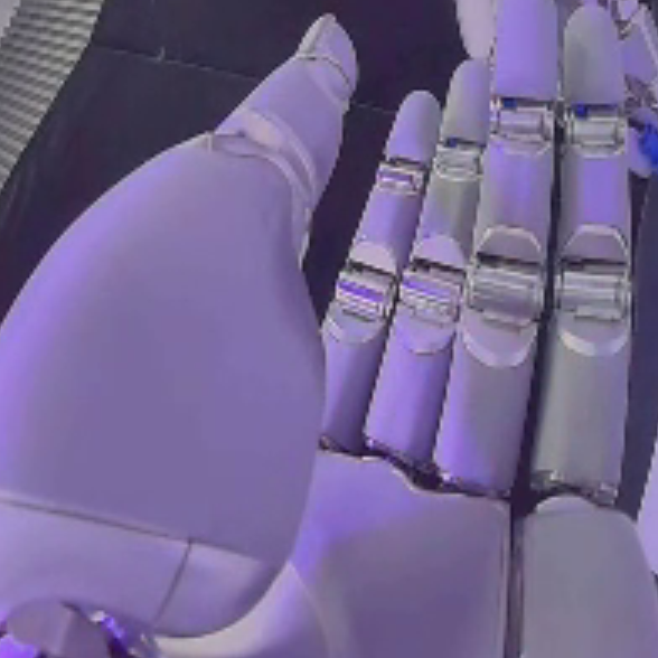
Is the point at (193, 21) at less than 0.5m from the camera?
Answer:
No.
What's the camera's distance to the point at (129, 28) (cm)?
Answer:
92.1cm.
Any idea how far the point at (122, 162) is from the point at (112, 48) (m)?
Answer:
0.280m.
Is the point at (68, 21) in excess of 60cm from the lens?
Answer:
Yes.
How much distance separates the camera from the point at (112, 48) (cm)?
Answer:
92.4cm.
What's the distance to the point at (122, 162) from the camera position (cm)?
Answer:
87.1cm.
